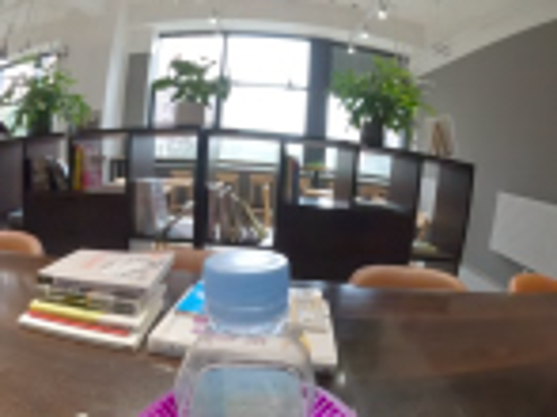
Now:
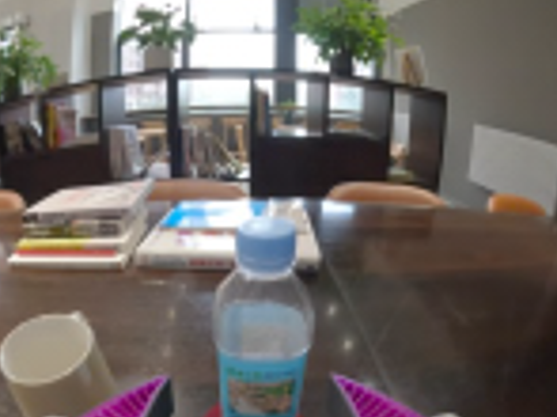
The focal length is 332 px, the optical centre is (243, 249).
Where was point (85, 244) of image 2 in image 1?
[98, 319]
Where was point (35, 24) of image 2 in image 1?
[73, 54]
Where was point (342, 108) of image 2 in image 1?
[371, 172]
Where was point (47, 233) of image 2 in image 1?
[61, 298]
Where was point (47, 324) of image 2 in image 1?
out of view
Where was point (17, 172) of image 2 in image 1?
[39, 211]
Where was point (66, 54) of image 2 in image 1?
[100, 92]
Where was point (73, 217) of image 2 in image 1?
[89, 288]
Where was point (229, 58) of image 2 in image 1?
[261, 114]
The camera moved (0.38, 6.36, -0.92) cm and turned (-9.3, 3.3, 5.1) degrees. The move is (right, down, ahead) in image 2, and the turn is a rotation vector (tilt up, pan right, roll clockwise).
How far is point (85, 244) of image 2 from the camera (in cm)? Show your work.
Match in image 1: (98, 319)
Lens distortion: too large to triangulate
Estimated depth ≈ 51.3 cm
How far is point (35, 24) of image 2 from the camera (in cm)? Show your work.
Match in image 1: (73, 54)
Lens distortion: too large to triangulate
Estimated depth ≈ 401.2 cm
